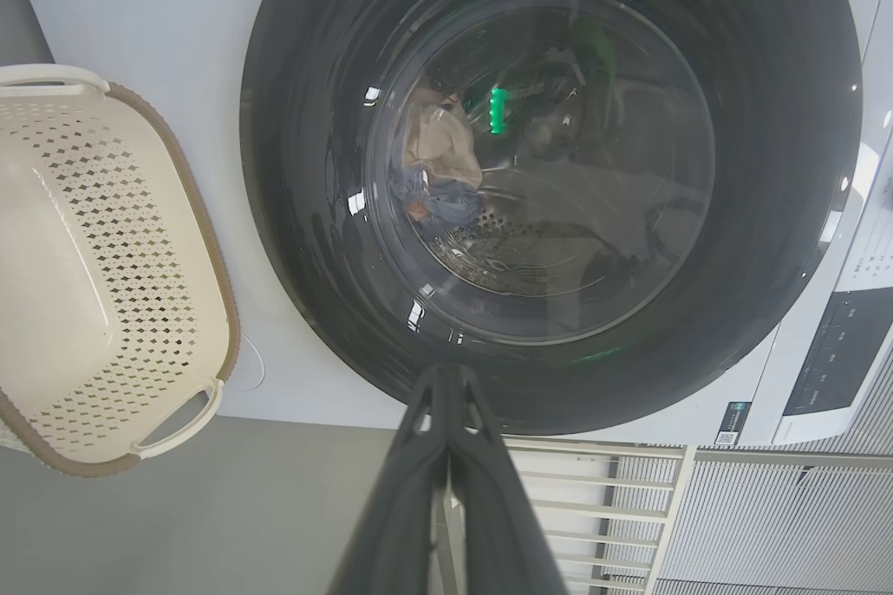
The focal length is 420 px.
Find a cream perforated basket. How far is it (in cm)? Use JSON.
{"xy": [191, 209], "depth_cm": 40.1}
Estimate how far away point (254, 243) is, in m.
0.421
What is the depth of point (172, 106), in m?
0.366
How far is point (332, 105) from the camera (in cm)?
32.2
